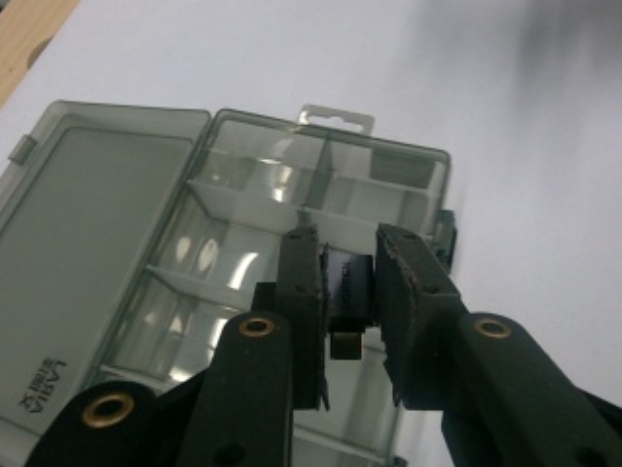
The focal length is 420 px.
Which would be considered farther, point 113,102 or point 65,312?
point 113,102

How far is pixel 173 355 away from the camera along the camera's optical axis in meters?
0.22

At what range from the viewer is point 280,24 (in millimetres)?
319

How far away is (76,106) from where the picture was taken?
0.940 feet

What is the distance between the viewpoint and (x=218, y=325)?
228 mm

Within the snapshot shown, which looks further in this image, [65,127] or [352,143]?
[65,127]

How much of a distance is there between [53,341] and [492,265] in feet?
0.80

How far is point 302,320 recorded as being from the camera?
0.07m

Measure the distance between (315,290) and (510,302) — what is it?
7.24 inches

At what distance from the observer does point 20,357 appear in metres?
0.23

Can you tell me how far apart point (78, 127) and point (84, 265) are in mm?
102

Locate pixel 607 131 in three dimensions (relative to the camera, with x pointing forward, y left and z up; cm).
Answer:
(26.0, -18.4, 6.3)

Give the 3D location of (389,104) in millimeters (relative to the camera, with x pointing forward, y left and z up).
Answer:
(281, -53, 86)

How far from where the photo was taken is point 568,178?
0.25 metres

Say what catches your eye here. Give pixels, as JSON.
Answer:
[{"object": "divided box", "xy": [327, 176]}]

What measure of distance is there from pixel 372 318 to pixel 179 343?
16.4 centimetres

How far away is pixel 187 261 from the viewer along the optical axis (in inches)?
9.60

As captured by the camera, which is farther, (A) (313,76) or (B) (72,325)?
(A) (313,76)
